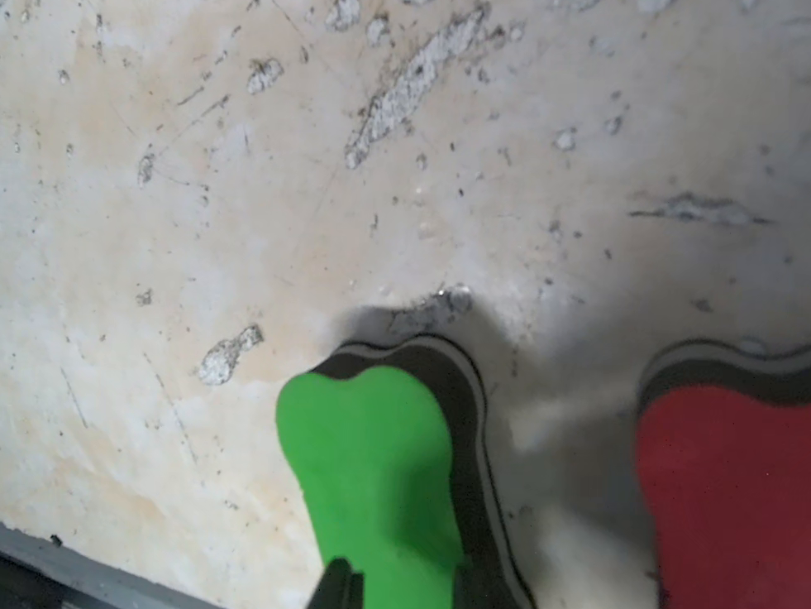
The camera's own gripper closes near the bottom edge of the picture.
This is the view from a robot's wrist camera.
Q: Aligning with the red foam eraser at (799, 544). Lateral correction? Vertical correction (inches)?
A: right by 2.1 inches; up by 1.0 inches
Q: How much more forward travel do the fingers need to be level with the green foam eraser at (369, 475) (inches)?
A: ~0.5 inches
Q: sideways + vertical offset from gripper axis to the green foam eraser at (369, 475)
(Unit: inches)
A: left by 0.2 inches; up by 0.5 inches
